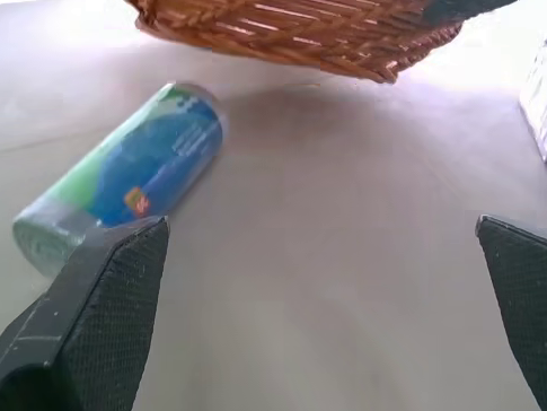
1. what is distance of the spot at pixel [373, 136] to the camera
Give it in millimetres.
309 millimetres.
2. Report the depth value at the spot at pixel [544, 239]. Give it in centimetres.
7.8 centimetres.
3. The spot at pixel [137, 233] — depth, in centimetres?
8.6 centimetres.
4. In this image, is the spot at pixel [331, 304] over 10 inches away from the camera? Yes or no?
No.
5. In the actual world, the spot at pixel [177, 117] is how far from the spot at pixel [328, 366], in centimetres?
16.3 centimetres.
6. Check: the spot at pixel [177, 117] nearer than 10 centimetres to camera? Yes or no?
No.
